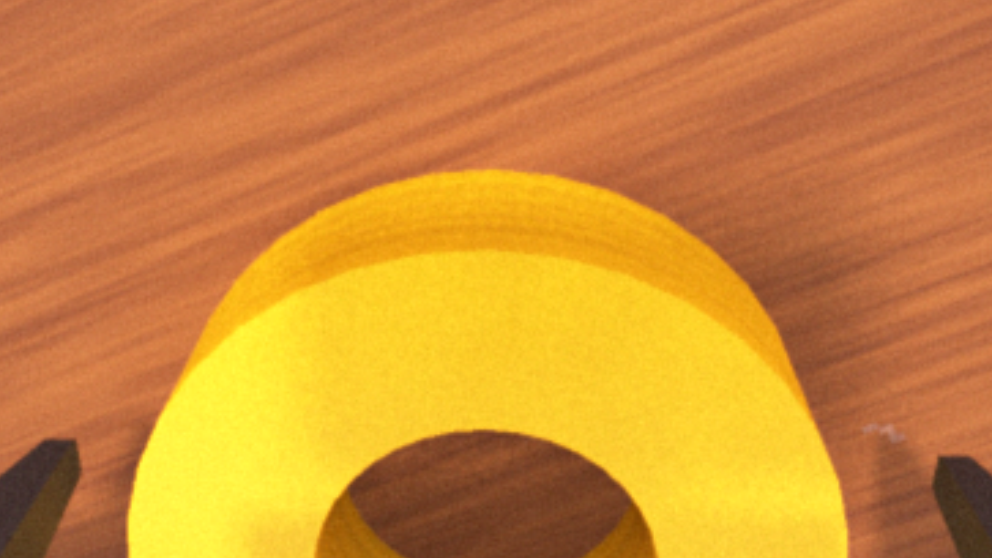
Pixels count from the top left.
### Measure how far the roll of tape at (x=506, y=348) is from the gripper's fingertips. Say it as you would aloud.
one centimetre

